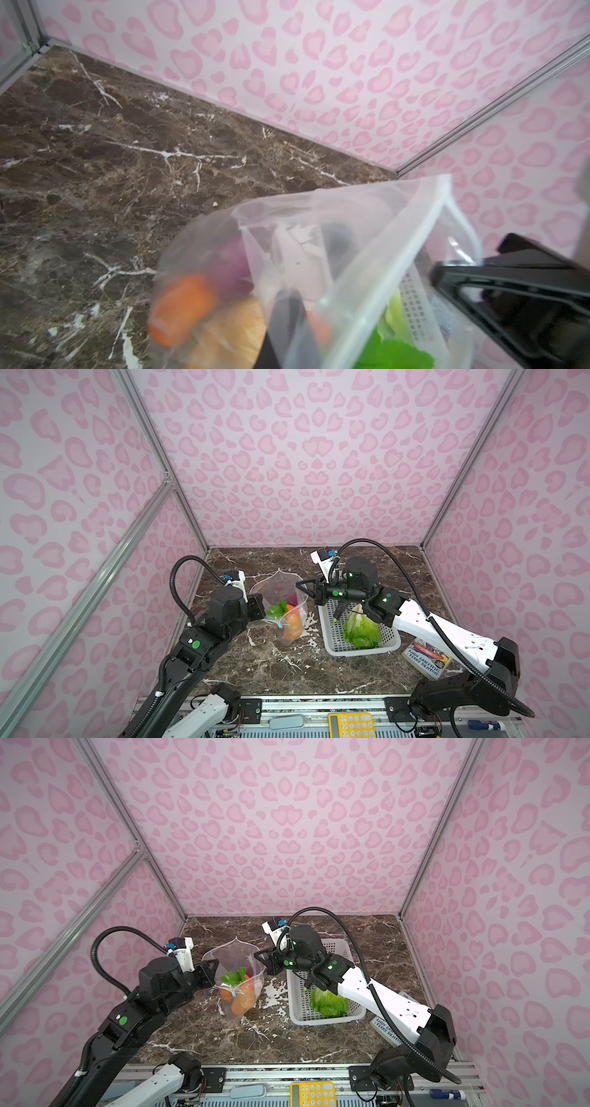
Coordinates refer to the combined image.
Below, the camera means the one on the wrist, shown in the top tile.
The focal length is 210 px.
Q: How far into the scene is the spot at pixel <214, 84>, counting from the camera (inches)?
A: About 22.7in from the camera.
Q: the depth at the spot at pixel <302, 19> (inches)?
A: It's roughly 18.6in from the lens.
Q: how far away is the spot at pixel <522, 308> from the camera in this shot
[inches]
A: The camera is 5.4in from the spot at pixel <522, 308>.
